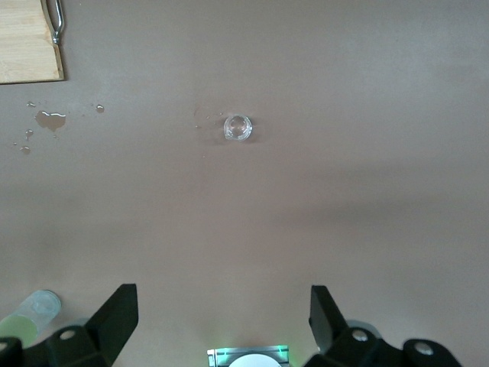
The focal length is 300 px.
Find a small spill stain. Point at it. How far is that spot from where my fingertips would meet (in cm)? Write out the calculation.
Where the fingertips would meet: pixel (226, 292), depth ≈ 16.4 cm
Small spill stain: pixel (53, 121), depth ≈ 56.8 cm
Forward = object depth - fingertip depth = 56.8 - 16.4 = 40.4 cm
Right of the fingertips ≈ -36.3 cm
Down from the fingertips ≈ -18.2 cm
Straight-line distance = √(forward² + right² + down²) = √(40.4² + (-36.3)² + (-18.2)²) = 57.3 cm
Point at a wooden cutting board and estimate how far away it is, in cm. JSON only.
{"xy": [29, 55], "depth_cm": 52.2}
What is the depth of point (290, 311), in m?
0.687
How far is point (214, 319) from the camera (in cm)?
68.9
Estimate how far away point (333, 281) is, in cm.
66.9
